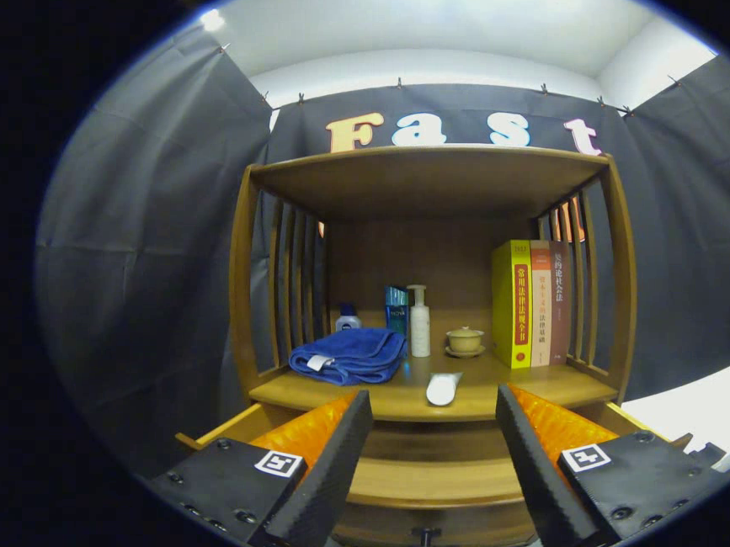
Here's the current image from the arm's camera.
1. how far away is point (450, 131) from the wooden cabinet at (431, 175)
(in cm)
About 97 cm apart.
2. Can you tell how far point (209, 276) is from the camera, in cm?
Maybe 90 cm.
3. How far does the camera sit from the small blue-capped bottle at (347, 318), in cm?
68 cm.
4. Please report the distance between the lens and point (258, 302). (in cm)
109 cm, roughly.
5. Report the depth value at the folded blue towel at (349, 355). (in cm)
Its depth is about 45 cm.
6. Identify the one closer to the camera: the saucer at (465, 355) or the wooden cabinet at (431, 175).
That's the wooden cabinet.
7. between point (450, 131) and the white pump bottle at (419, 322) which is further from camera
Point (450, 131) sits farther back.
